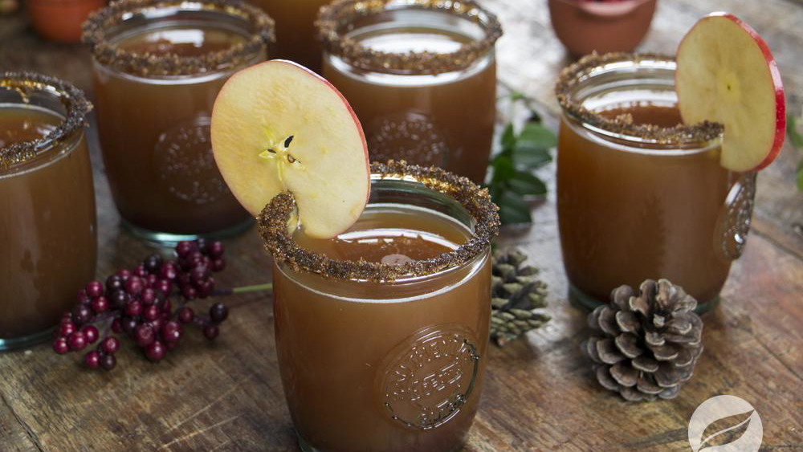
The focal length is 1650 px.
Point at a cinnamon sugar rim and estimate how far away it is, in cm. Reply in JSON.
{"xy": [385, 271], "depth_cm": 56.2}
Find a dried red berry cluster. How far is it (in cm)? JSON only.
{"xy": [144, 306], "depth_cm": 66.5}
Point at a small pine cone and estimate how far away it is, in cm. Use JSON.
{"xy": [646, 340], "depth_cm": 64.7}
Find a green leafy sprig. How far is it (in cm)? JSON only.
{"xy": [520, 165], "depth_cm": 78.4}
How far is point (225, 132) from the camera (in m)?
0.599
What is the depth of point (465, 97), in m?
0.730
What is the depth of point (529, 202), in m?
0.776
